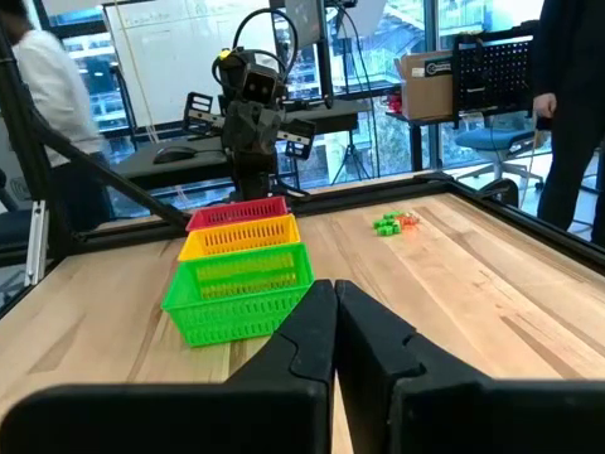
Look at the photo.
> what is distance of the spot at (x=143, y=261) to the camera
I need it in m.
Maybe 0.664 m.
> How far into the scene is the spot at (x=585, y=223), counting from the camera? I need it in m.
The spot at (x=585, y=223) sits about 2.552 m away.
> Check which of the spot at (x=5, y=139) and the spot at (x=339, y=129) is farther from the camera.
Looks like the spot at (x=5, y=139).
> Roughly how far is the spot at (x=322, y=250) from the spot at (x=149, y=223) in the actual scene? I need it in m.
Straight line: 0.366 m.
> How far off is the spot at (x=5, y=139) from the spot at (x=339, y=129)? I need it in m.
Close to 2.213 m.
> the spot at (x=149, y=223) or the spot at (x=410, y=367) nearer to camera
The spot at (x=410, y=367), it seems.
